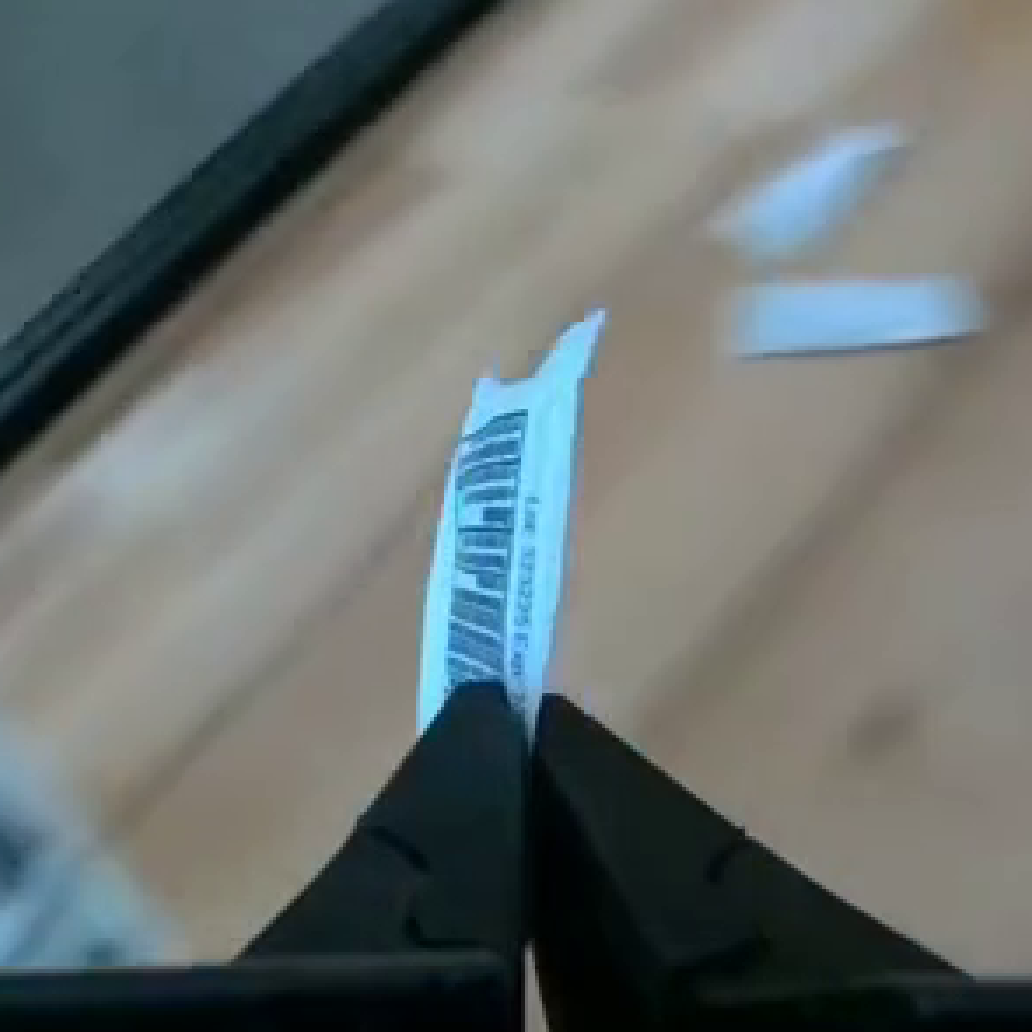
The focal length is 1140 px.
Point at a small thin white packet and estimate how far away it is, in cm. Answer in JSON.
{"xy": [792, 320], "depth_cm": 33.3}
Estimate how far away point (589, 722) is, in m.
0.099
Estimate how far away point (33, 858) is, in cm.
30.6
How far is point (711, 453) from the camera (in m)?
0.319
